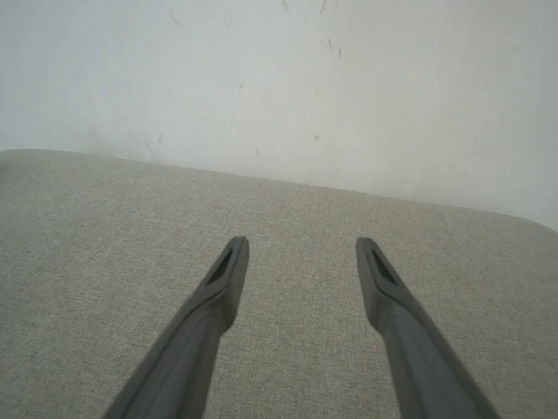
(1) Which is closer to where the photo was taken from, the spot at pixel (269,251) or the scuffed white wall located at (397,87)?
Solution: the spot at pixel (269,251)
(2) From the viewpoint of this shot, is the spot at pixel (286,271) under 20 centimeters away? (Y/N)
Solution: N
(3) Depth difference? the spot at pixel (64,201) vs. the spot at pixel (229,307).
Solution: 31.2 centimeters
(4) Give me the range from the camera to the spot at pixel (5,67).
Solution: 66.1 centimeters
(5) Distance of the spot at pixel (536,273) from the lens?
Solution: 31.1 centimeters
